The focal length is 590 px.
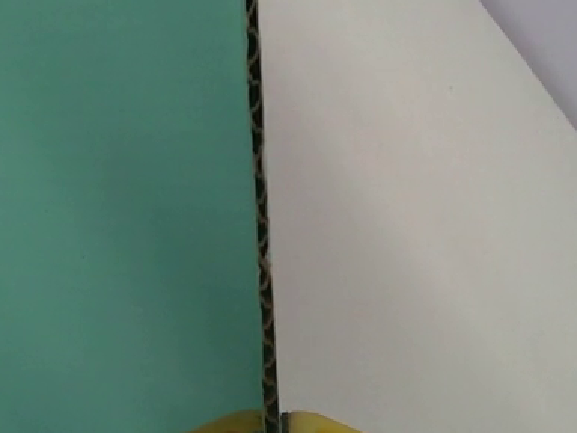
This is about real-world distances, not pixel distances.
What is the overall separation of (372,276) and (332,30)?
154 mm

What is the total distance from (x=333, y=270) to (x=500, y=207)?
0.486 feet

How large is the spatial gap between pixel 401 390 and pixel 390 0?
260 mm

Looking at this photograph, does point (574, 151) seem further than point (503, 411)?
Yes

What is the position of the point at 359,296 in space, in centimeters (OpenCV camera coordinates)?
(3.4, 3.8, 28.3)

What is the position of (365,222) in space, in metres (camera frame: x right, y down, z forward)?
(0.039, 0.003, 0.305)

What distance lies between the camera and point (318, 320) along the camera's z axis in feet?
0.870

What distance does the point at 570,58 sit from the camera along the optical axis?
17.72 inches

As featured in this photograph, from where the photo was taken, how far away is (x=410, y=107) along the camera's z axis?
364mm

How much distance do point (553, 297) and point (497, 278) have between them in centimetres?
4.9

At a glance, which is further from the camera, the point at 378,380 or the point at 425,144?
the point at 425,144

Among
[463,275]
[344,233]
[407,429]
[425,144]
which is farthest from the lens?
[425,144]

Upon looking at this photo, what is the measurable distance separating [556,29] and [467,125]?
13.2 centimetres

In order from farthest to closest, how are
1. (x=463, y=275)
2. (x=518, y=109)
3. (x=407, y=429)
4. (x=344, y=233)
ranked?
(x=518, y=109)
(x=463, y=275)
(x=344, y=233)
(x=407, y=429)

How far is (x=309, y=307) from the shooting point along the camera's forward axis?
0.266 metres

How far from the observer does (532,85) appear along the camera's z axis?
1.496 feet

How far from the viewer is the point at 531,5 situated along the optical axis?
45.0 centimetres

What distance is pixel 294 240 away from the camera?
27.6 cm

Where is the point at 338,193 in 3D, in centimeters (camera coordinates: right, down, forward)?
(2.5, -1.1, 30.3)

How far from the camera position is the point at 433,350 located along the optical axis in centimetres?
29.4

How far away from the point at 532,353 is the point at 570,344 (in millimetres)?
38

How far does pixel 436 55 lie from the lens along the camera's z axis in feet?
1.318

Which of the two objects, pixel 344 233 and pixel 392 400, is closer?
pixel 392 400
